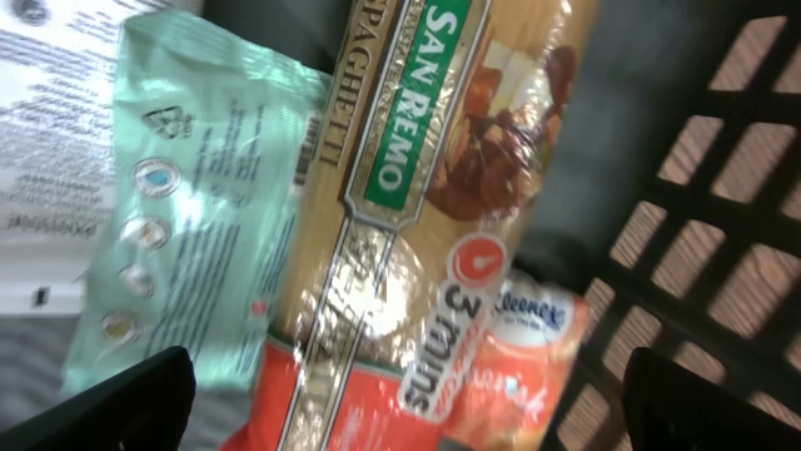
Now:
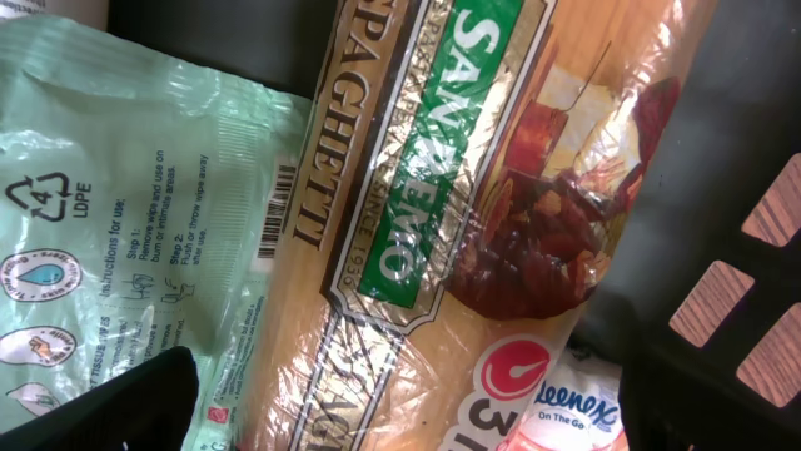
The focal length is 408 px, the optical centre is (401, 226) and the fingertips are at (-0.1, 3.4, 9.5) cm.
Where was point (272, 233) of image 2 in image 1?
[303, 167]
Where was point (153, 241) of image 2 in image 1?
[226, 160]
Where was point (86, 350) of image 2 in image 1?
[176, 239]
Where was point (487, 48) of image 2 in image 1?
[448, 31]
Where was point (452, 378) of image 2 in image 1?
[432, 267]
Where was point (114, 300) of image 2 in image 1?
[198, 201]
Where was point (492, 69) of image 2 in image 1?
[452, 44]
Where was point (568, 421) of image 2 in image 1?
[528, 323]
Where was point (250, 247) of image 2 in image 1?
[288, 175]
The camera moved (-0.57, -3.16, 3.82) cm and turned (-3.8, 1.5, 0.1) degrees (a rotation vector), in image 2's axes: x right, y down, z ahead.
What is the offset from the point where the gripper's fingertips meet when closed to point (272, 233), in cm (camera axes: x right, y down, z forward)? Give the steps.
Match in image 1: (303, 167)
Lens distortion: small
With the camera's turn undone = (303, 167) rotated by (3.8, -1.5, -0.1) degrees = (290, 139)
Disparity in y = 139 - 233 = -94 px
Pixels from centre = 139 - 226 = -87 px
Depth = (focal length · move down - pixels from centre · move ahead) / disparity = (408 · (-3.16) - (-87) · 3.82) / (-94) = (-1289.28 - (-332.34)) / (-94) = -956.94 / (-94) = 10.2 cm
Right of the camera = (x - centre x) · depth / focal length = (272 - 401) · 10.2 / 408 = -3.2 cm
Down from the camera = (y - centre y) · depth / focal length = (233 - 226) · 10.2 / 408 = 0.2 cm
From the fingertips = (right, down, depth) - fingertips = (-3.2, 0.2, 10.2) - (-0.1, 3.4, 9.5) = (-3.1, -3.2, 0.7) cm
Is that point where the fingertips would close? no
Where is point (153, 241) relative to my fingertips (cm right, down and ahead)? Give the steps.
Match in image 1: (226, 160)
Lens distortion: small
With the camera's turn undone = (226, 160) rotated by (3.8, -1.5, -0.1) degrees = (211, 131)
Disparity in y = 131 - 241 = -110 px
Pixels from centre = 131 - 226 = -95 px
Depth = (focal length · move down - pixels from centre · move ahead) / disparity = (408 · (-3.16) - (-95) · 3.82) / (-110) = (-1289.28 - (-362.9)) / (-110) = -926.38 / (-110) = 8.4 cm
Right of the camera = (x - centre x) · depth / focal length = (153 - 401) · 8.4 / 408 = -5.1 cm
Down from the camera = (y - centre y) · depth / focal length = (241 - 226) · 8.4 / 408 = 0.3 cm
From the fingertips = (right, down, depth) - fingertips = (-5.1, 0.3, 8.4) - (-0.1, 3.4, 9.5) = (-5.0, -3.1, -1.1) cm
Is that point where the fingertips would close? no
